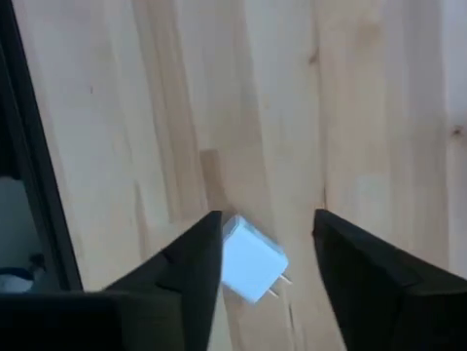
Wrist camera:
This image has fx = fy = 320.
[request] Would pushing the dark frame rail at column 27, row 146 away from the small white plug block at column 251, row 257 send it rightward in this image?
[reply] No
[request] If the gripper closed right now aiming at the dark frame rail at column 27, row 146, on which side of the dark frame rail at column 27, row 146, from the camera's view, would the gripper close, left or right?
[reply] Right
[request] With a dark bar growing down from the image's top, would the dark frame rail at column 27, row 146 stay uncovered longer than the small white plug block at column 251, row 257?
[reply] No
